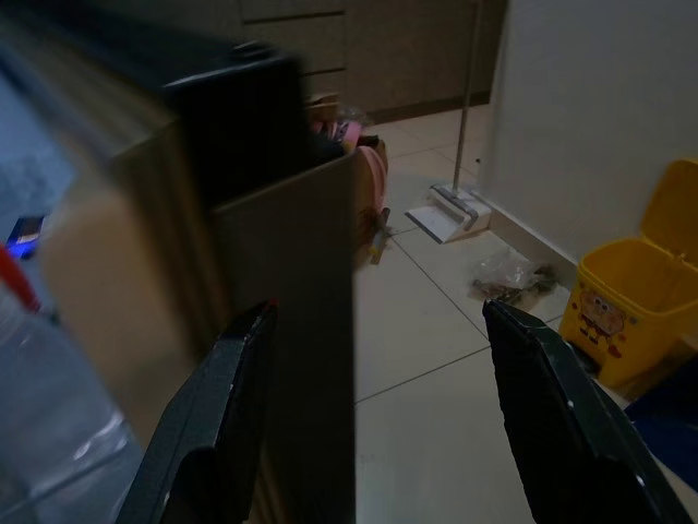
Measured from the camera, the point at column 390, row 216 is 1.539 m away.
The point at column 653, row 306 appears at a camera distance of 0.992 m.
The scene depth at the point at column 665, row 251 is 0.974 m.
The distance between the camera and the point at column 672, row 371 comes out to 0.991 m.
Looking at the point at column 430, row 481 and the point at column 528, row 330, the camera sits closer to the point at column 528, row 330.
